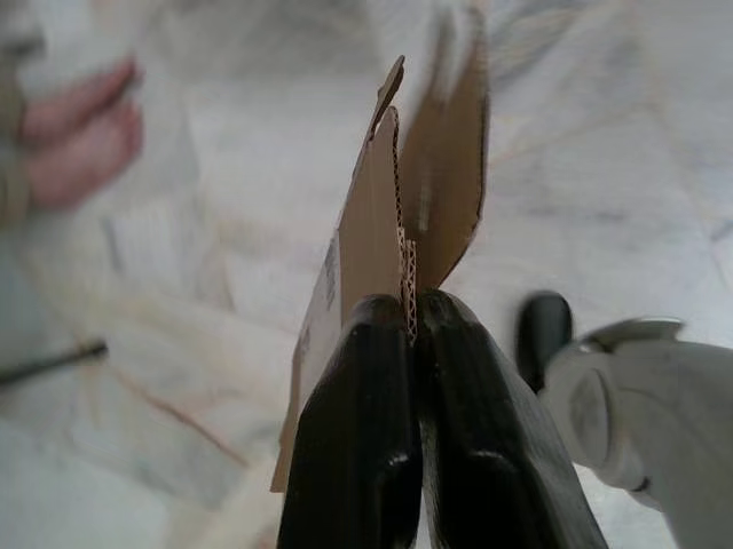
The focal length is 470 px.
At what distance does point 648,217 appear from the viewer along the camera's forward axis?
581 mm

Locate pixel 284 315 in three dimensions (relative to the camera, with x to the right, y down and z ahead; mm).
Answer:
(-124, 59, 686)

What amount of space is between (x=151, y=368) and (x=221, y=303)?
0.181 m

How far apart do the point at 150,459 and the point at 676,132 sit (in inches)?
35.87

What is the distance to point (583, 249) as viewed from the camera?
59.2 cm

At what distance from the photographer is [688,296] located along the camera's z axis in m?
0.570

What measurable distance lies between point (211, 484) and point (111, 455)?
0.665 ft

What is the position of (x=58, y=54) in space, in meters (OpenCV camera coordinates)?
(-0.557, -0.396, 0.837)

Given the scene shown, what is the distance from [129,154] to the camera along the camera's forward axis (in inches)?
30.64

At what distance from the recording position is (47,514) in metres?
0.829

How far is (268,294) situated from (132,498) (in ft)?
1.436

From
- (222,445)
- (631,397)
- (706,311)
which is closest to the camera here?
(631,397)

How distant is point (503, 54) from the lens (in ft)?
2.015

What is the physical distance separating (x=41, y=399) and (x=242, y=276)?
0.465 meters

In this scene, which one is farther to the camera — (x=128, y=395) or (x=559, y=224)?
(x=128, y=395)

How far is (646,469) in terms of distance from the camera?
0.226 meters

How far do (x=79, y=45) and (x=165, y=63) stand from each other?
179mm

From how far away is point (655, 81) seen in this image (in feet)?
1.909

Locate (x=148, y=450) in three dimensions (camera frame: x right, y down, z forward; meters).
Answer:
(-0.369, 0.293, 0.777)

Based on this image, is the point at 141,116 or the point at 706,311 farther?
the point at 141,116

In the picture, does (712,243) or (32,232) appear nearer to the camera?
(712,243)

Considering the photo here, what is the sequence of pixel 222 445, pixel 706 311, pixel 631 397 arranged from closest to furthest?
pixel 631 397, pixel 706 311, pixel 222 445

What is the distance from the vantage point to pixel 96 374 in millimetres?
806
